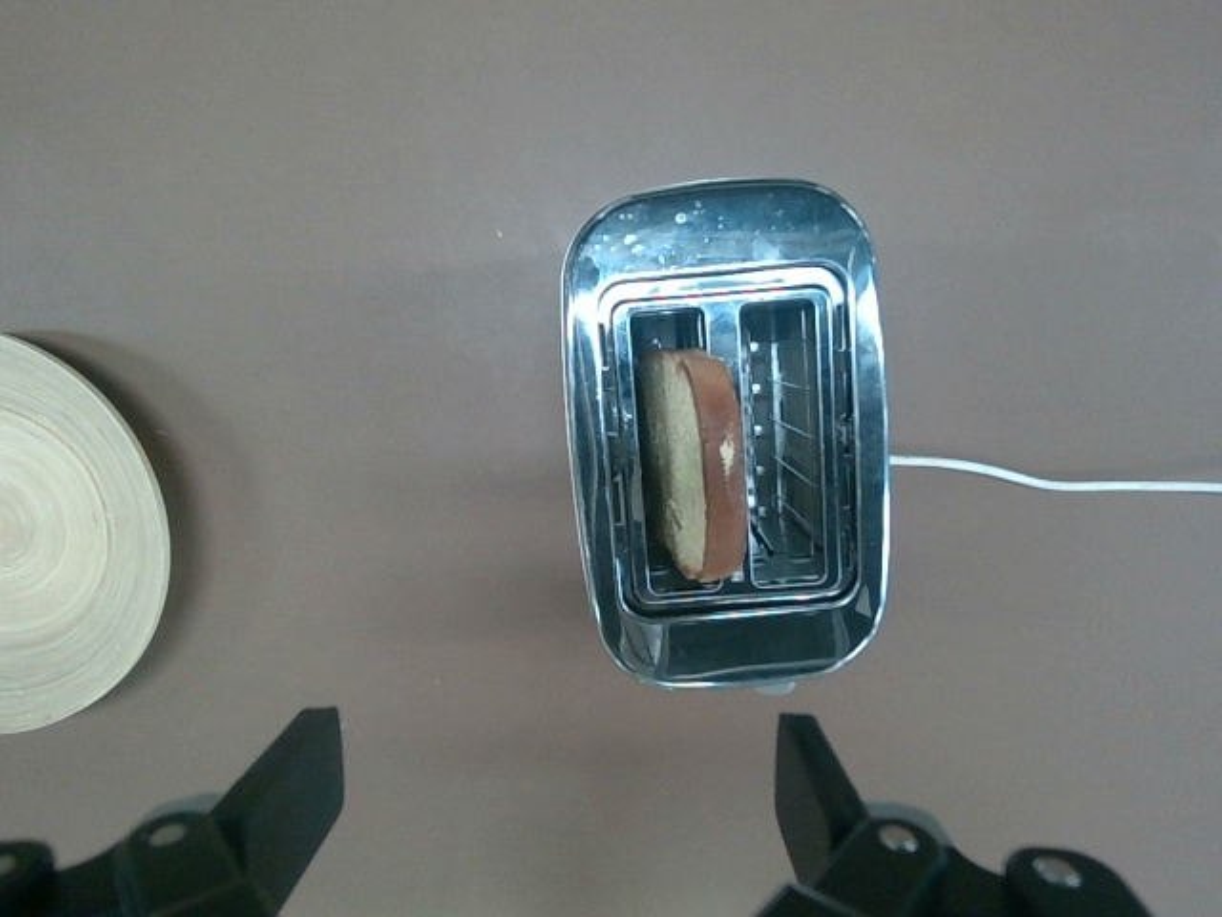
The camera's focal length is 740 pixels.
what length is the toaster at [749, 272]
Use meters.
0.248
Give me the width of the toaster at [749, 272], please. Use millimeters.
154
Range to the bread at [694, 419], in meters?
0.312
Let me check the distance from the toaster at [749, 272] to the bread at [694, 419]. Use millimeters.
83
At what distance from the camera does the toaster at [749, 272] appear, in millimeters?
345
